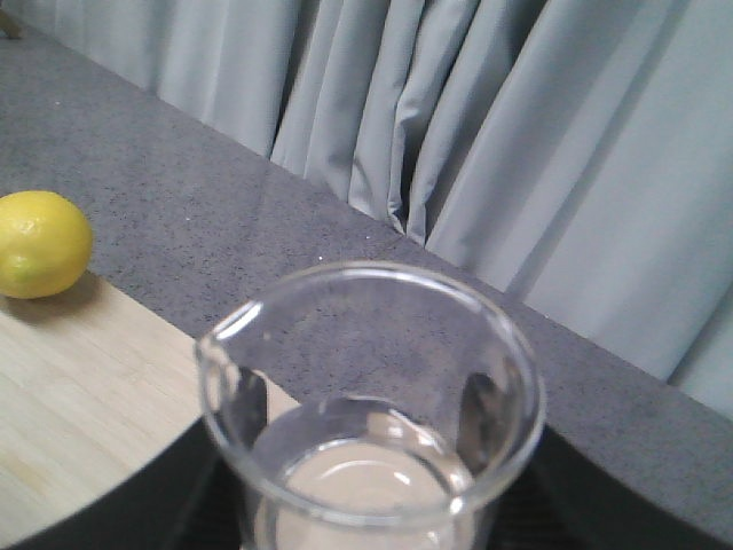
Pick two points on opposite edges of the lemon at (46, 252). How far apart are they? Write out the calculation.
Actual size ~ 6.5 cm
Edge pixels: (46, 191), (46, 295)
Size in the image = 295 - 191 = 104 px
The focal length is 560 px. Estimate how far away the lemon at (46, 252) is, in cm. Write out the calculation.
Depth = focal length * actual size / size in the image = 560 * 6.5 / 104 = 35.0 cm
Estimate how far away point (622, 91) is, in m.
0.550
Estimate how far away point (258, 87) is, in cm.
69.1
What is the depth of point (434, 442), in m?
0.114
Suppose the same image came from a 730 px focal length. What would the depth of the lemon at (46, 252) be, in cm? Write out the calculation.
Depth = focal length * actual size / size in the image = 730 * 6.5 / 104 = 45.6 cm
